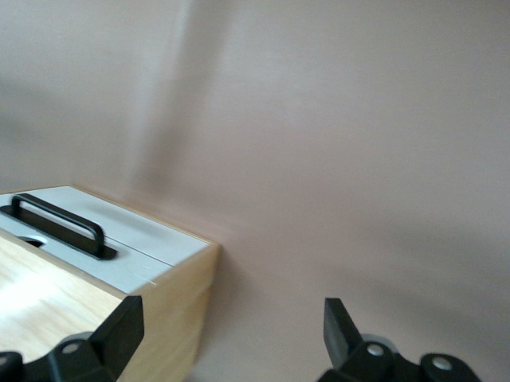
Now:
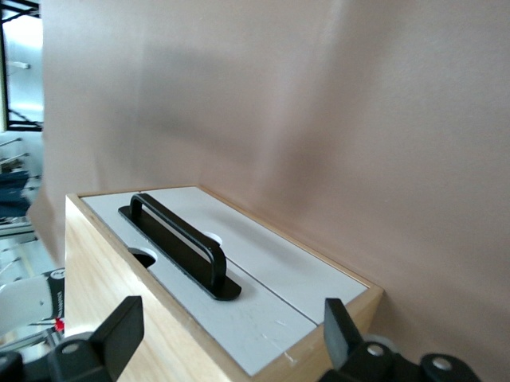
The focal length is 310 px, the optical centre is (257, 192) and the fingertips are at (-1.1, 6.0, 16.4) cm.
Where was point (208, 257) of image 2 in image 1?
[91, 233]
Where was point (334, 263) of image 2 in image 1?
[186, 231]
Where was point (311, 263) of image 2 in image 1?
[170, 232]
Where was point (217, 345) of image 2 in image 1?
[104, 282]
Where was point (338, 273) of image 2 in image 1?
[188, 237]
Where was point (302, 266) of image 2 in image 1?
[162, 235]
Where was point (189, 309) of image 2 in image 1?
[80, 267]
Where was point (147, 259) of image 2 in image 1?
[36, 243]
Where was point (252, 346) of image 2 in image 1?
[127, 280]
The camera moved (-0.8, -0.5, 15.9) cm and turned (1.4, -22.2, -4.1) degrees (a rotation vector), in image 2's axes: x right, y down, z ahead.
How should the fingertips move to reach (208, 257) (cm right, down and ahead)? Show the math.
Match in image 1: (91, 233)
Lens distortion: small
Without the rotation = (91, 233) rotated by (-1.4, 22.2, 4.1) degrees = (222, 229)
Disparity in y = 229 − 257 = -28 px
Pixels from centre = 229 − 192 = 37 px
Depth = (focal length × move down − pixels from centre × move ahead) / disparity = (310 × (-0.5) − 37 × 15.9) / (-28) = (-155 − 588.3) / (-28) = -743.3 / (-28) = 26.5 cm
Right of the camera = (x − centre x) × depth / focal length = (208 − 257) × 26.5 / 310 = -4.2 cm
Down from the camera = (y − centre y) × depth / focal length = (257 − 192) × 26.5 / 310 = 5.6 cm
Offset = (right, down, depth) − fingertips = (-4.2, 5.6, 26.5) − (-1.1, 6.0, 16.4) = (-3.1, -0.4, 10.1) cm
Between the fingers? no
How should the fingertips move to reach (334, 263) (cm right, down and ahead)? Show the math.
Match in image 1: (186, 231)
Lens distortion: small
Without the rotation = (186, 231) rotated by (-1.4, 22.2, 4.1) degrees = (305, 237)
Disparity in x = 305 − 334 = -29 px
Pixels from centre = 305 − 257 = 48 px
Depth = (focal length × move right − pixels from centre × move ahead) / disparity = (310 × (-0.8) − 48 × 15.9) / (-29) = (-248 − 763.2) / (-29) = -1011.2 / (-29) = 34.9 cm
Right of the camera = (x − centre x) × depth / focal length = (334 − 257) × 34.9 / 310 = 8.7 cm
Down from the camera = (y − centre y) × depth / focal length = (263 − 192) × 34.9 / 310 = 8.0 cm
Offset = (right, down, depth) − fingertips = (8.7, 8.0, 34.9) − (-1.1, 6.0, 16.4) = (9.8, 2.0, 18.5) cm
Between the fingers? no
